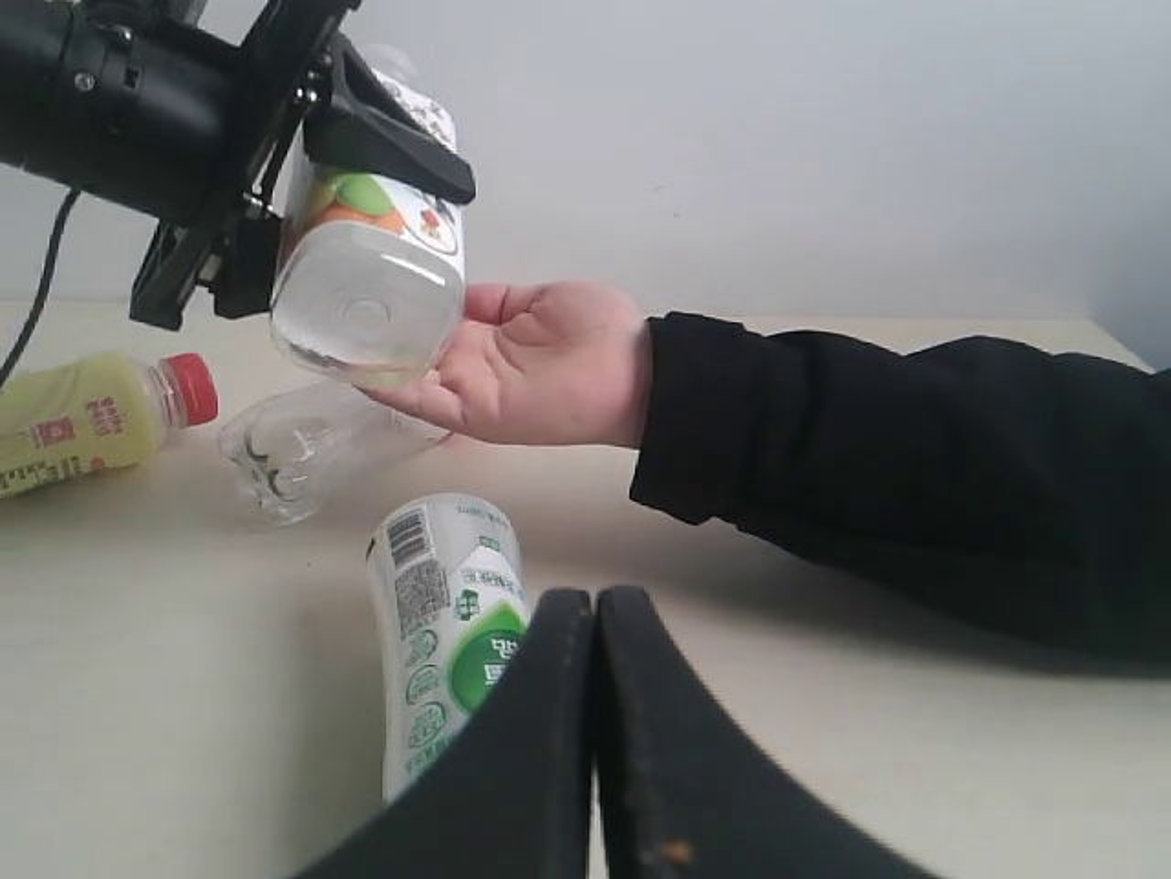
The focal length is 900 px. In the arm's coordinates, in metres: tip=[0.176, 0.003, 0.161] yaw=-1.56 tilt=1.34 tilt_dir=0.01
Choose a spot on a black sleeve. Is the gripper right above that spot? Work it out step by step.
Black sleeve: at (879, 458)
Going straight down, the gripper lands: below the image
Error right in the image ≈ 0.114 m
Error up in the image ≈ 0.187 m
Image right, in the arm's axes = (cos(yaw), sin(yaw)) = (cos(-1.56), sin(-1.56)) = (0.011, -1.000)
Image up, in the arm's axes = (-sin(yaw), cos(yaw)) = (1.000, 0.011)
Move = error right * image right + error up * image up = 0.114 * (0.011, -1.000) + 0.187 * (1.000, 0.011) = (0.188, -0.112) m
New position = tip + move = (0.176, 0.003) + (0.188, -0.112) = (0.364, -0.109) m
Distance to move = sqrt(0.188^2 + (-0.112)^2) = 0.219 m
Lined up (within 0.02 m)? 0.219 >= 0.02, so no
